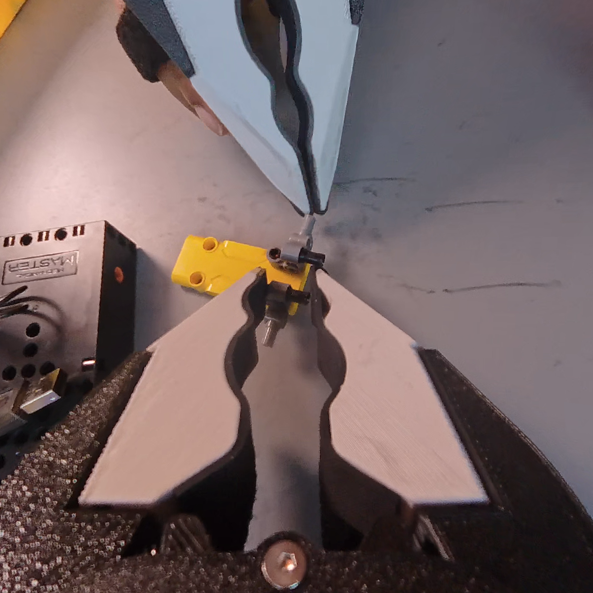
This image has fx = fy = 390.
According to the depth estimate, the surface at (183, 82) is 15.4cm from the camera.
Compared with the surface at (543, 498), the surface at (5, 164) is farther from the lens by 15.5cm.
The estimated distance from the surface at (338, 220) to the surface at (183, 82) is 8.1cm.
